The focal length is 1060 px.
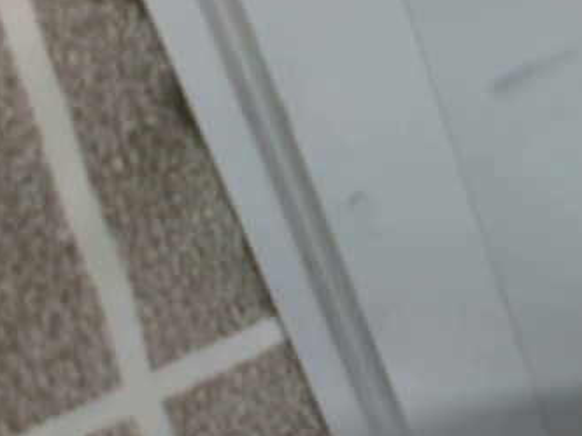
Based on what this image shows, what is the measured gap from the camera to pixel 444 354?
0.103m

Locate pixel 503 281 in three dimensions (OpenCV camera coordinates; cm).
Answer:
(2.1, 0.6, 10.3)

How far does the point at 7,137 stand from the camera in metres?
0.088

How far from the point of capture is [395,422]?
0.343 ft

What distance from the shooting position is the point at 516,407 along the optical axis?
0.106m

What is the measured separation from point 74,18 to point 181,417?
0.037 metres

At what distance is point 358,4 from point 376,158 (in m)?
0.014

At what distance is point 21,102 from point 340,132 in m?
0.027

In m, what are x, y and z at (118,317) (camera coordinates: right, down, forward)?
(-0.015, 0.009, 0.094)

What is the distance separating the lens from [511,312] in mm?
103

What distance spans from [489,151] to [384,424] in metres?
0.029

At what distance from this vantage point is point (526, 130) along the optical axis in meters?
0.099

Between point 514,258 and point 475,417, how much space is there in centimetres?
1.7

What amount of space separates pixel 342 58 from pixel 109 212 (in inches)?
0.96

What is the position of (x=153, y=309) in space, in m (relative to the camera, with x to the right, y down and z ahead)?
(-0.012, 0.008, 0.095)

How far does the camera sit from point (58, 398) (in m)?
0.093

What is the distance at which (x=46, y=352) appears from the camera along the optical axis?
0.092 m

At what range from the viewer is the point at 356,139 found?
96 mm
